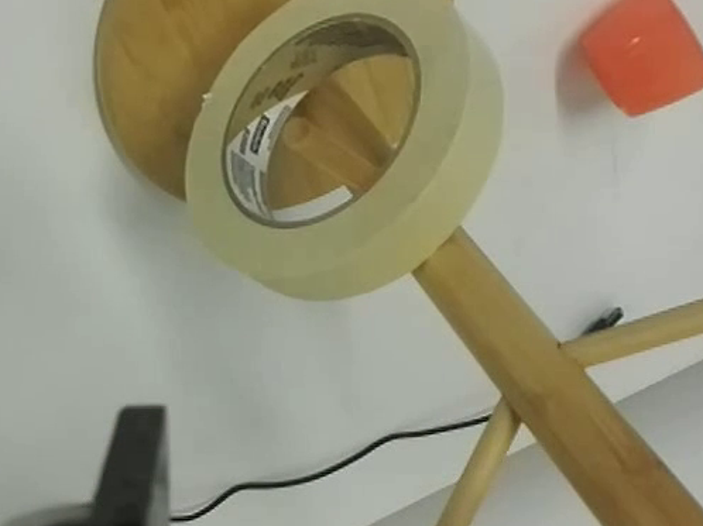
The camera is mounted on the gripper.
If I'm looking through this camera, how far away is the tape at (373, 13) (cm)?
34

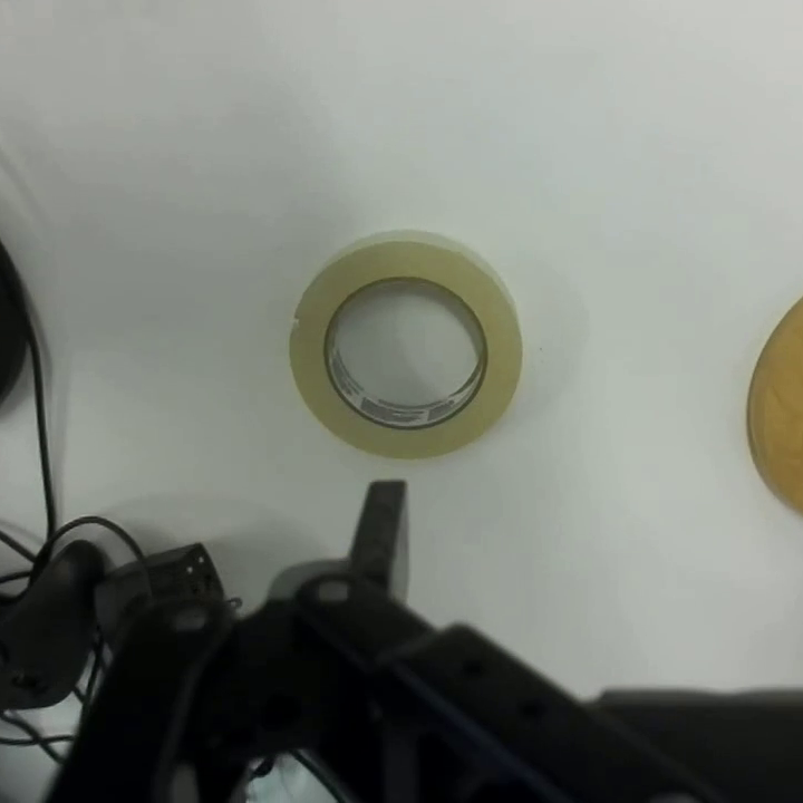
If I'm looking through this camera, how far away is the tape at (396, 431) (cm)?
43

